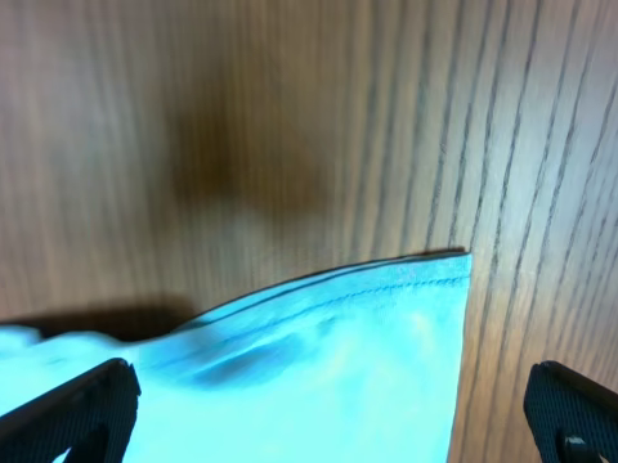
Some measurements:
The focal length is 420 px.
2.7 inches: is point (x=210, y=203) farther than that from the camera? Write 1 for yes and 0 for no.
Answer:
1
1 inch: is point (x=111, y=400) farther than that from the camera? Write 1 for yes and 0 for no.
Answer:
1
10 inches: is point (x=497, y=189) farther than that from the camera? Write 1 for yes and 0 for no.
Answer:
0
